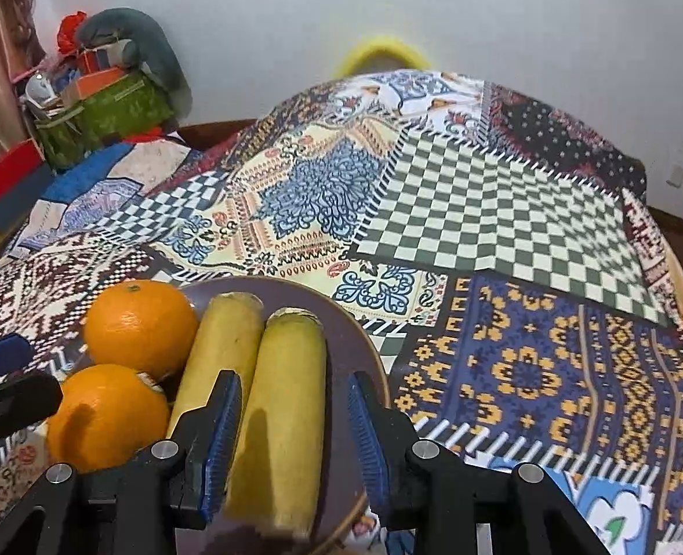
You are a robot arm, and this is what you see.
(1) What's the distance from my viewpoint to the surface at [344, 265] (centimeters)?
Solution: 25.9
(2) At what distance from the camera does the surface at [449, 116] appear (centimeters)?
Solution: 38.0
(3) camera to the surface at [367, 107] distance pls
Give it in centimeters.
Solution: 37.7
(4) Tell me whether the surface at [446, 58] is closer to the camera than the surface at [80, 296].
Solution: Nope
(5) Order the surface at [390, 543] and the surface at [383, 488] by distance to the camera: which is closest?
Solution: surface at [383, 488]
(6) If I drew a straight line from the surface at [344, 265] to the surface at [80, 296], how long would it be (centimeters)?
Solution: 20.5
